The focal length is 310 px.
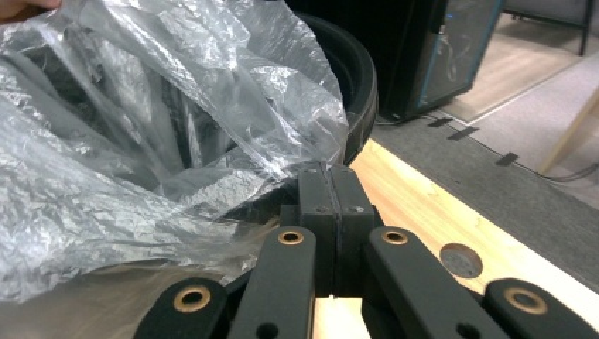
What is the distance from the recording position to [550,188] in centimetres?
136.5

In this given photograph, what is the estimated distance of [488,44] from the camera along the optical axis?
1774mm

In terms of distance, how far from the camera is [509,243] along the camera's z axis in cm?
39.1

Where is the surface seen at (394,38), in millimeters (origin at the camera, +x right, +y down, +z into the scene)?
(437, -594, 1391)

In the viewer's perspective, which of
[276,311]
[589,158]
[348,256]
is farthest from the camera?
[589,158]

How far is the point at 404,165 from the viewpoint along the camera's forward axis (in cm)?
50.5

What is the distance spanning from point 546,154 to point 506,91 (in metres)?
0.673

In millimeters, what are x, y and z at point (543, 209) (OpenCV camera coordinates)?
(1023, 170, 1275)

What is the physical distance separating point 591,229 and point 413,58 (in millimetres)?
998

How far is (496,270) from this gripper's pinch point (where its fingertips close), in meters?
0.356

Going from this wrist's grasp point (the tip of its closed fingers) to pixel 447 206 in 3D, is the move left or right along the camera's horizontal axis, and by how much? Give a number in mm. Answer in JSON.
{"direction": "right", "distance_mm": 203}

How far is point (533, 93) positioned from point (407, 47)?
3.929 feet

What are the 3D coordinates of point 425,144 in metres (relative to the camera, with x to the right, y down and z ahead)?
(0.667, -0.128, 1.608)

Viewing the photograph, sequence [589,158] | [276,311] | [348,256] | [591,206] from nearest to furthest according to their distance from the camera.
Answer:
[276,311] → [348,256] → [591,206] → [589,158]

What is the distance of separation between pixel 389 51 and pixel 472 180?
0.714 metres

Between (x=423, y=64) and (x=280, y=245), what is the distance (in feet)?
5.244

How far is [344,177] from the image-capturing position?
103 millimetres

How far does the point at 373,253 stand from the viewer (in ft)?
0.230

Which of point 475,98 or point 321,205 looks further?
point 475,98

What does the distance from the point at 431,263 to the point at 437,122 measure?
6.187ft

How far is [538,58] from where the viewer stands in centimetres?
239.2

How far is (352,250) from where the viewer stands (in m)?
0.081

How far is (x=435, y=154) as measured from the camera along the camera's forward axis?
60.99 inches

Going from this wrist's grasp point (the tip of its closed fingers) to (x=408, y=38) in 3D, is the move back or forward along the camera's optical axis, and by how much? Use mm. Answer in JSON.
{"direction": "forward", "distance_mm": 1266}

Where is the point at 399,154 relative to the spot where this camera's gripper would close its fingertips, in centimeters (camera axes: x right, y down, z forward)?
(49.8, -8.0, 143.9)

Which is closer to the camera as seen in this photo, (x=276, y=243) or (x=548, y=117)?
(x=276, y=243)
